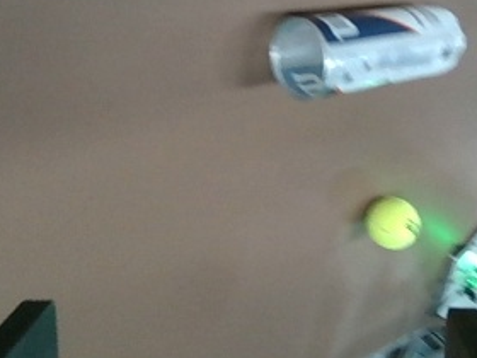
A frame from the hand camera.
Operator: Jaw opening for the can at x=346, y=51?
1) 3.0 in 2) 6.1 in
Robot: 1
